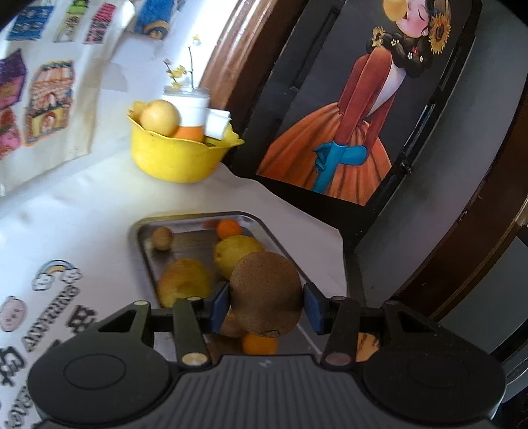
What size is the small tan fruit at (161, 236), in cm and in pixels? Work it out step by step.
True size ≈ 2.9 cm
Endpoints: (159, 251), (164, 226)
Apparent size = √((164 - 159)² + (251 - 226)²) = 25 px
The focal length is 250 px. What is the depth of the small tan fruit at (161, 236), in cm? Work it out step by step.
Distance = focal length · true size / apparent size = 250 · 2.9 / 25 = 29.0 cm
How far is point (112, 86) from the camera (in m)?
0.286
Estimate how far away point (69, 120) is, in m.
0.232
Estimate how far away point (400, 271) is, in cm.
106.6
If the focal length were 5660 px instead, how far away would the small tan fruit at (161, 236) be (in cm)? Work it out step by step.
Distance = focal length · true size / apparent size = 5660 · 2.9 / 25 = 656.6 cm
